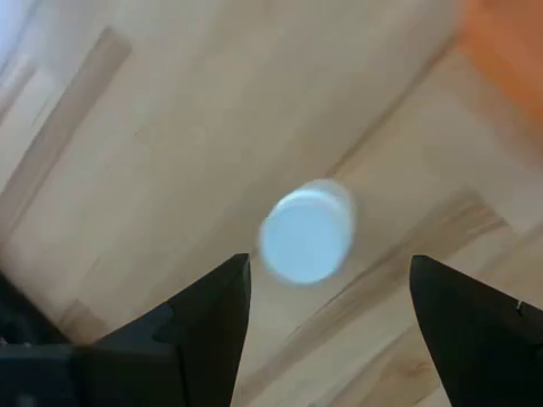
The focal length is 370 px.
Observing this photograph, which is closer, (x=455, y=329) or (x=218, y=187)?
(x=455, y=329)

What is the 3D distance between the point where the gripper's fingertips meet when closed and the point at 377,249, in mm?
140

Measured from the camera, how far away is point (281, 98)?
23.5 centimetres

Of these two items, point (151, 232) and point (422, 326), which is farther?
point (151, 232)

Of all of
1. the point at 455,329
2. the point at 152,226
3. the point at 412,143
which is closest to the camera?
the point at 455,329

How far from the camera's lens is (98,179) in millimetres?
278

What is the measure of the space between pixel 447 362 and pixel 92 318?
29.4 cm

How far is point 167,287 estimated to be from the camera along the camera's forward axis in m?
0.282

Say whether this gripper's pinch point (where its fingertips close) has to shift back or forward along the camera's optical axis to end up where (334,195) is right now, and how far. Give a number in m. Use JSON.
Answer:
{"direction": "forward", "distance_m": 0.082}

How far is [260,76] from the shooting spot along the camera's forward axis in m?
0.236

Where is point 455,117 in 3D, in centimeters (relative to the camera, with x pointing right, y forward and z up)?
(11.0, 21.1, 5.2)

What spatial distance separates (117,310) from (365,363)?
19.6cm

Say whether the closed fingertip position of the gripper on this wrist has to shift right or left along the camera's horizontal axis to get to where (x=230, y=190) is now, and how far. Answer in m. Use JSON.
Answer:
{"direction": "left", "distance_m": 0.046}

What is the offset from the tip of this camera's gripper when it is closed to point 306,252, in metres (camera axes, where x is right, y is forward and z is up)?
(-0.001, 0.069, -0.004)

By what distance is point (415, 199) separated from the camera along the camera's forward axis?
0.739 feet

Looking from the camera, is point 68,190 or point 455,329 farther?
point 68,190

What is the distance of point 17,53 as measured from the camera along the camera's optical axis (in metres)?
0.273

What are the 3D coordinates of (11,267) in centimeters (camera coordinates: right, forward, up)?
(-21.0, 31.1, -5.2)

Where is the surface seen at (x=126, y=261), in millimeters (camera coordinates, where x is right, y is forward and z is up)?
(-110, 286, -44)

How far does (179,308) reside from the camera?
0.073 m

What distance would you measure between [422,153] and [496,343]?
0.173 meters

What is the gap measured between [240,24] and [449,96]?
0.447 feet

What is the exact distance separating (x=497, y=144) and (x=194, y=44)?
0.199m

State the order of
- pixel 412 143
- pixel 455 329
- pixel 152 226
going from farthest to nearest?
pixel 152 226
pixel 412 143
pixel 455 329

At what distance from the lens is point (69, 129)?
27.5cm

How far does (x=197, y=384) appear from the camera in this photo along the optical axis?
0.218 feet

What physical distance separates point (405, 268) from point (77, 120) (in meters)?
0.252
